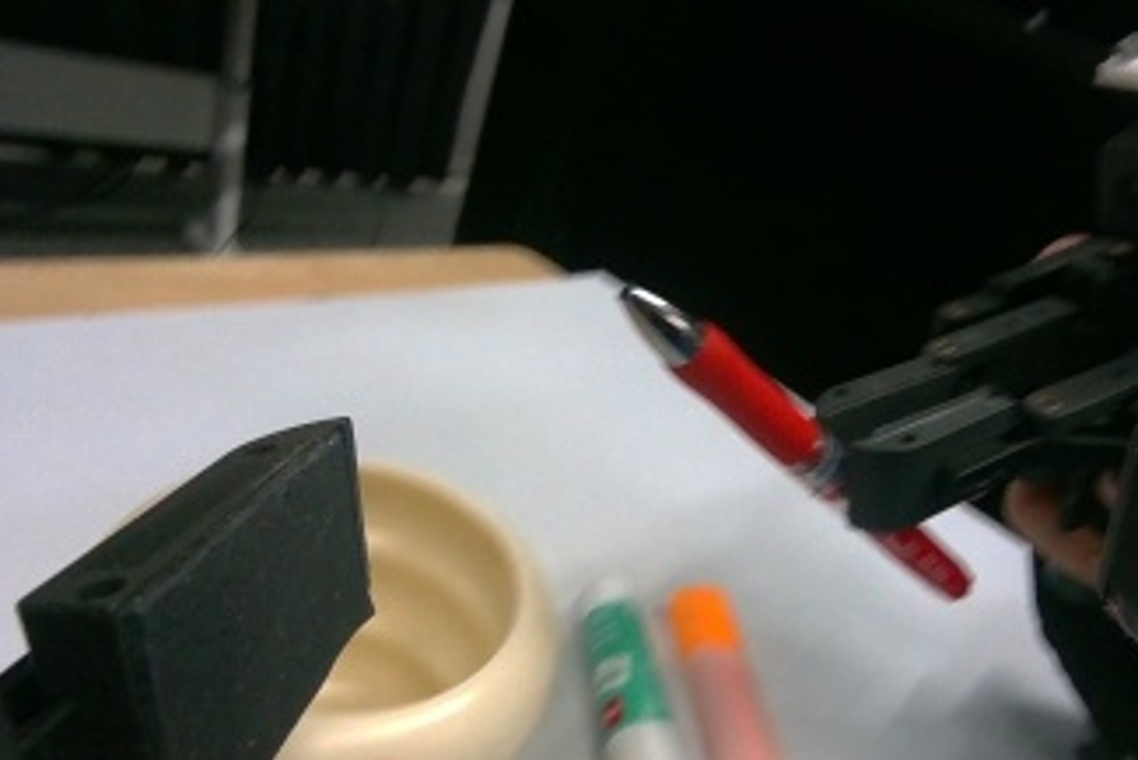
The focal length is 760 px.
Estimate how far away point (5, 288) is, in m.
0.40
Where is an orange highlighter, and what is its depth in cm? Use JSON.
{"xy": [740, 744], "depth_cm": 27.8}
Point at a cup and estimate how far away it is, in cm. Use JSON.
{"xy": [421, 716], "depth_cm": 14.6}
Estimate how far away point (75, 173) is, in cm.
180.9
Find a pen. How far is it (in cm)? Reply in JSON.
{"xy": [691, 341], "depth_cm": 13.2}
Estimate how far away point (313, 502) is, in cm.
7.6
